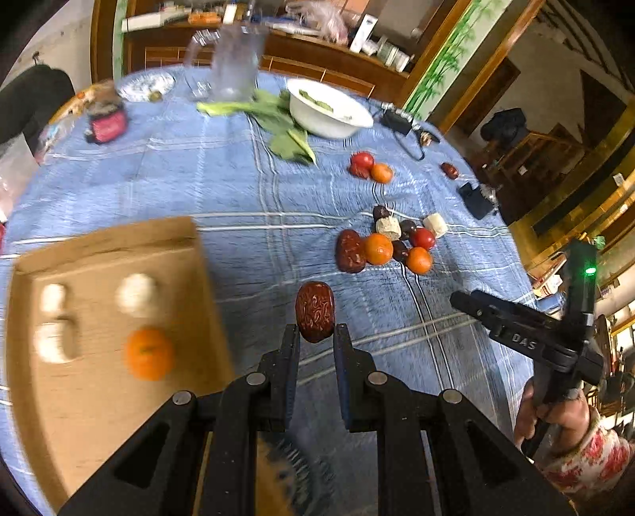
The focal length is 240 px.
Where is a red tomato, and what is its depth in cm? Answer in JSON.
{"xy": [424, 239], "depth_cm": 28.0}
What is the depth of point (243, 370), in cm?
16.3
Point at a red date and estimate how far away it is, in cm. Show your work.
Location: (314, 301)
Opposite edges: (314, 282), (314, 343)
Apparent size = 343 - 282 = 61 px
Real size ≈ 3.2 cm
Distance = focal length · real size / apparent size = 240 · 3.2 / 61 = 12.6 cm
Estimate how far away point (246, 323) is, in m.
0.183
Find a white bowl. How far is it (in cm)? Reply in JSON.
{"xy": [331, 126], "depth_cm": 30.9}
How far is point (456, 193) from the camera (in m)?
0.429
